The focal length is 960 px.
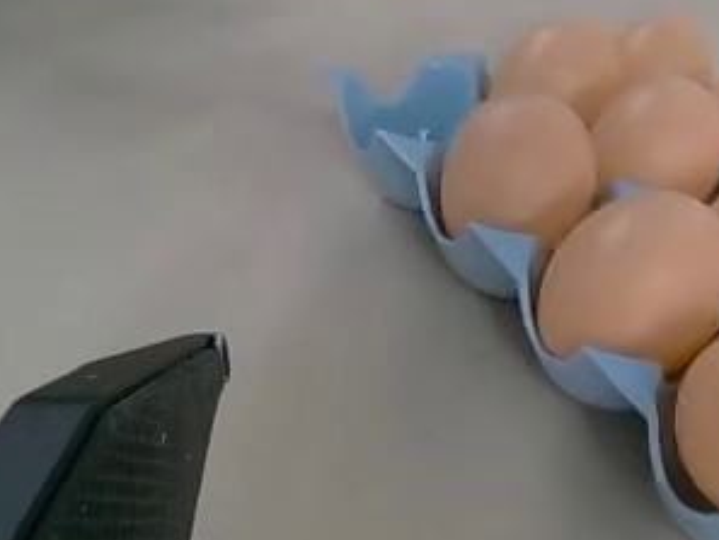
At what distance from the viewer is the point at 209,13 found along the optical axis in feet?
1.223

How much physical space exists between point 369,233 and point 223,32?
0.405 ft

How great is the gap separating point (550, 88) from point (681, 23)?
7.4 centimetres

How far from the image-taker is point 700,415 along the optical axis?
0.625 ft

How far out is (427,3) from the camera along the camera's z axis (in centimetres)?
42.4

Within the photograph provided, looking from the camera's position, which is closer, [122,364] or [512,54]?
[122,364]

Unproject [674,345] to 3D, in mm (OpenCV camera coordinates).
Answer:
(71, 17, 209)

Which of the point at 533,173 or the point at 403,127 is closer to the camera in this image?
the point at 533,173

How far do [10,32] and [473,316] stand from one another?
0.187 meters

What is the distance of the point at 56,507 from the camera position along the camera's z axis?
0.225ft

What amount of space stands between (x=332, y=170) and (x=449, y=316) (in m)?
0.070

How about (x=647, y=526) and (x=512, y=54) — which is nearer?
(x=647, y=526)

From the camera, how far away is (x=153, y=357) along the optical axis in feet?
0.301

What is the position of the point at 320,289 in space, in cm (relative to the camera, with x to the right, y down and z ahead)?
(-0.9, 0.5, 25.9)

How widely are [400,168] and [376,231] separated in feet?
0.082

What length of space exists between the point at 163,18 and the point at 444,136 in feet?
0.422

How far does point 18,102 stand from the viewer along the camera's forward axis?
0.305m

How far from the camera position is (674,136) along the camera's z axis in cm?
26.5

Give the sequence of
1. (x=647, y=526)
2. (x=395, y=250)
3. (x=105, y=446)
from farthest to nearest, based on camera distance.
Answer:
1. (x=395, y=250)
2. (x=647, y=526)
3. (x=105, y=446)

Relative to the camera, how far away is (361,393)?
0.231 meters

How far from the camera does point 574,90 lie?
0.955 ft

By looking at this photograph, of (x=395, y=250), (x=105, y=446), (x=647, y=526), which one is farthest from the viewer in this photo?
(x=395, y=250)

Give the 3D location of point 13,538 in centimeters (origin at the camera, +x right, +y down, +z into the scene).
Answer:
(-2.2, 1.7, 6.5)
